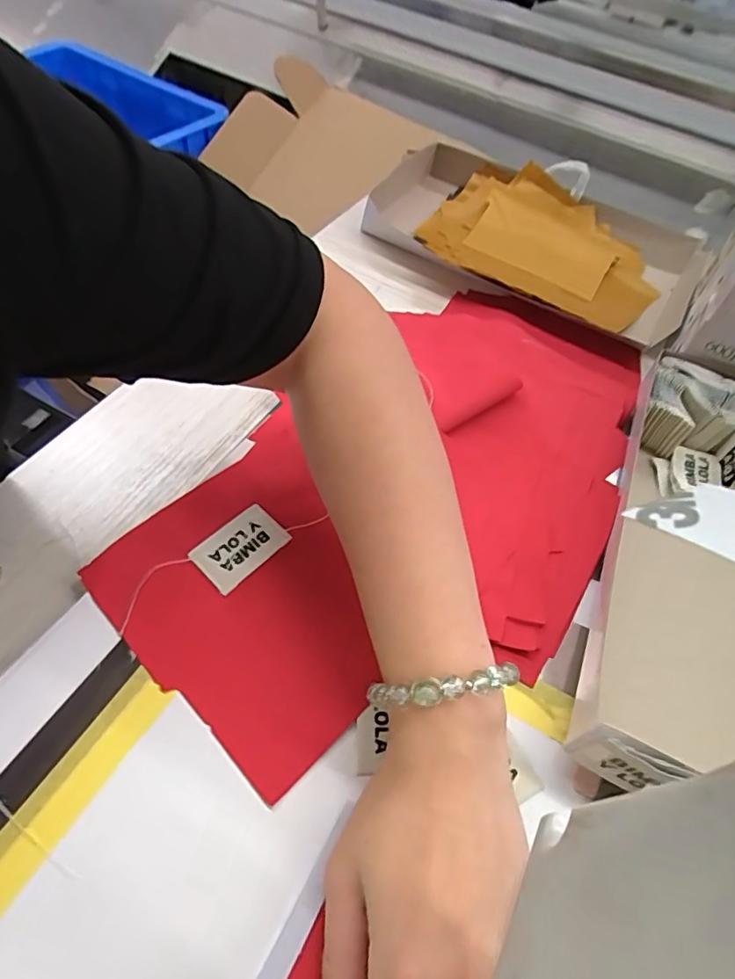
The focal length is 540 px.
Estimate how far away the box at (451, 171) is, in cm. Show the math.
Opposite edges: (385, 179), (689, 302)
True size: about 33.8 cm
Size in pixels = sqrt((689 - 385)^2 + (302 - 179)^2) = 328 px
Distance from the camera = focal length * true size / size in pixels = 540 * 33.8 / 328 = 55.6 cm
